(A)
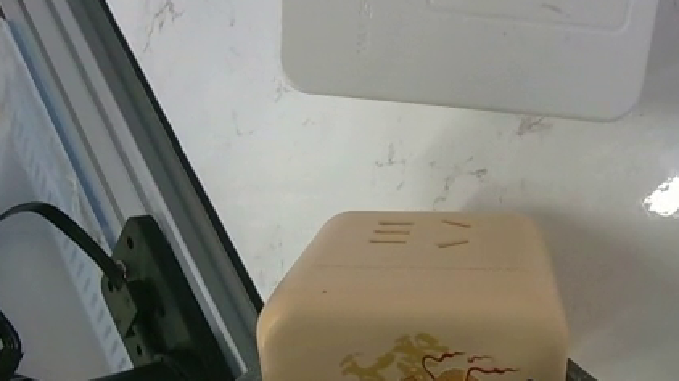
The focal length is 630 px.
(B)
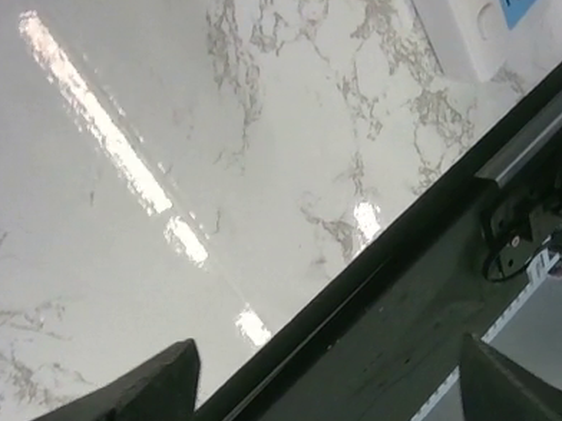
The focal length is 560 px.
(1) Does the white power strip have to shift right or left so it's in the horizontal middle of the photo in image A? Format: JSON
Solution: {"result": "left"}
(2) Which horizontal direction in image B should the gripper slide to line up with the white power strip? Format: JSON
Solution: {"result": "right"}
